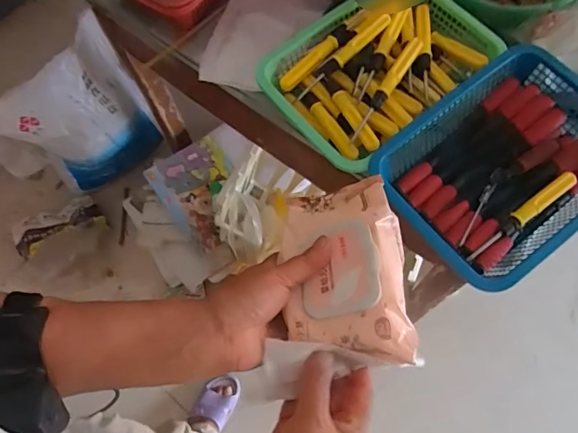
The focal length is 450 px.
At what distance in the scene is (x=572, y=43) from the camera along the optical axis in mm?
611

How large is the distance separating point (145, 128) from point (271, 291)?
1.229 m

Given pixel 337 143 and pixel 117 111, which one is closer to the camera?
pixel 337 143

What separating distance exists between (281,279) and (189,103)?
3.695 feet

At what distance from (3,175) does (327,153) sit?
4.905 ft

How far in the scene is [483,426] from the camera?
3.866 feet

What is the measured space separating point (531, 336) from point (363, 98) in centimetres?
105.5

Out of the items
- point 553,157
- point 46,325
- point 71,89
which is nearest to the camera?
point 46,325

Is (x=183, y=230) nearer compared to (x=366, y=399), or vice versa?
(x=366, y=399)

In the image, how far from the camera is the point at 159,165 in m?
1.249

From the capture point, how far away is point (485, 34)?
2.089 feet

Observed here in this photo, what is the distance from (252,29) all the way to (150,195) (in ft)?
2.290

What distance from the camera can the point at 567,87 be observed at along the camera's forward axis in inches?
23.54

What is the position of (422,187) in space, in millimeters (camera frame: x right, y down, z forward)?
(172, -37, 586)

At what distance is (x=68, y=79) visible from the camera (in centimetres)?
107.8

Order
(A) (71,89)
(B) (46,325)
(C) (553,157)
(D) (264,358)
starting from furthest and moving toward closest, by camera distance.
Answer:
(A) (71,89) > (C) (553,157) > (D) (264,358) > (B) (46,325)

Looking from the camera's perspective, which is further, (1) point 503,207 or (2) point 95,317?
(1) point 503,207

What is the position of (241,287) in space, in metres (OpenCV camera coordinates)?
(-0.036, 0.054, 0.343)

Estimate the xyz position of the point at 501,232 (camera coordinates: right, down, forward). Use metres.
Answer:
(0.260, 0.020, 0.548)

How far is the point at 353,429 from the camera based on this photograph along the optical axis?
0.324 m

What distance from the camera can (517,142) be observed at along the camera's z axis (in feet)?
1.924

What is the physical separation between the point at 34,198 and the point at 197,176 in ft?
2.144

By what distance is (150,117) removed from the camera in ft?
4.551
